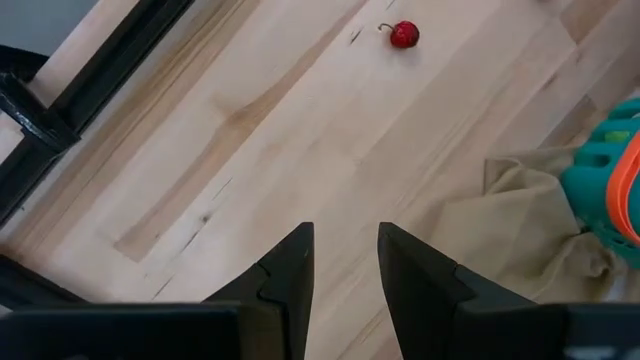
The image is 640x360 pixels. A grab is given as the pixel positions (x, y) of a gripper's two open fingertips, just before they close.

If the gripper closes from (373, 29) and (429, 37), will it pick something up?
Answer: Yes

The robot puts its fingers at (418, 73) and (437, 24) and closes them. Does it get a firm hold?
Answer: No

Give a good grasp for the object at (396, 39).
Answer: [[391, 11], [411, 61]]

